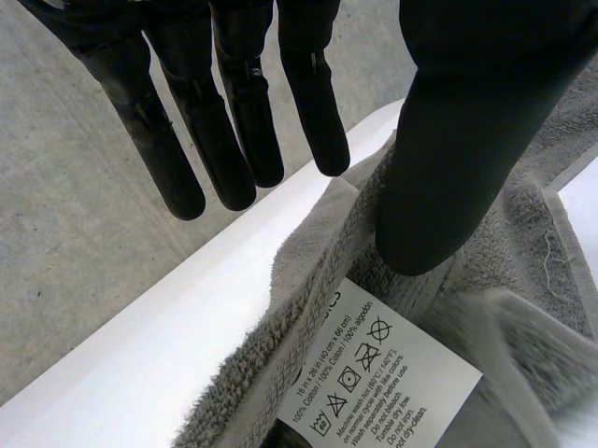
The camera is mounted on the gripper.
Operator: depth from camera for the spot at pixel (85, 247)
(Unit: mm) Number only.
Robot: 589
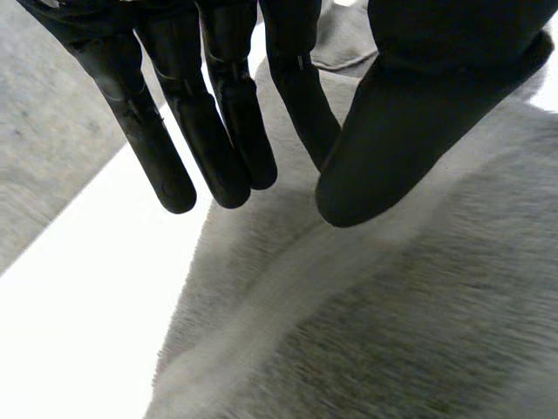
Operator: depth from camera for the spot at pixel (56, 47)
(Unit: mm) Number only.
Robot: 698
